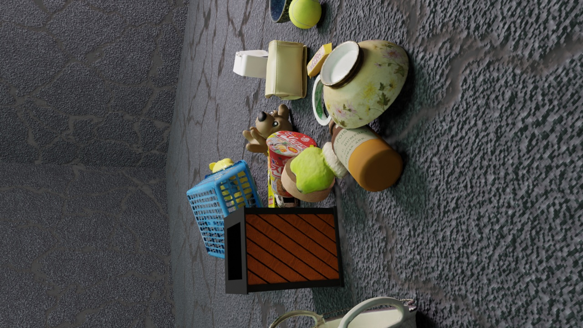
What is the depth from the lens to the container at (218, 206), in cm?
111.5
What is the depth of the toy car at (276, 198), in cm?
92.4
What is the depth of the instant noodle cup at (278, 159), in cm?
85.2
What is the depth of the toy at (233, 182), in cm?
126.1
